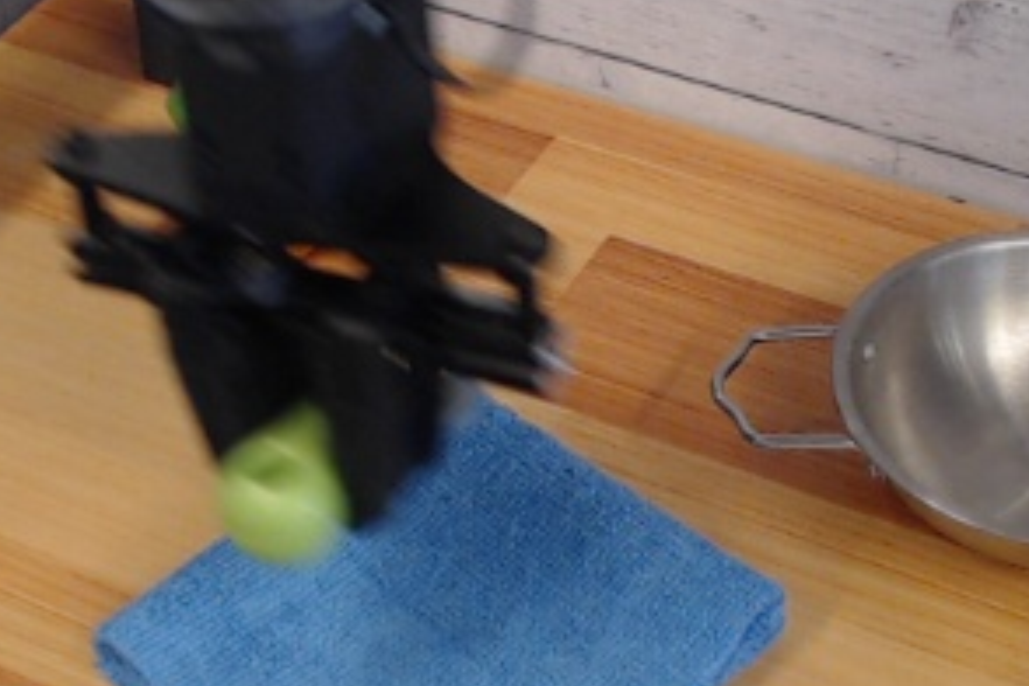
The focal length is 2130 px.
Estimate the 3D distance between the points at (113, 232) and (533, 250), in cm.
9.4
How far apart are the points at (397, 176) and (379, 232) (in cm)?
1.9
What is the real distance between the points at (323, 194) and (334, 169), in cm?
0.5
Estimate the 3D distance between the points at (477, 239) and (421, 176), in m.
0.025
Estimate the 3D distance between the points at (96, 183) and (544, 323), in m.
0.089
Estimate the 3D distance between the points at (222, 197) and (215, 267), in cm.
2.4
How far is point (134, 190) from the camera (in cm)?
38.7
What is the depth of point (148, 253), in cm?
40.2
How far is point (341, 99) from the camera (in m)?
0.365
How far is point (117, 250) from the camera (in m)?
0.405
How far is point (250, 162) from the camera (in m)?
0.367
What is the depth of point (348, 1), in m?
0.349
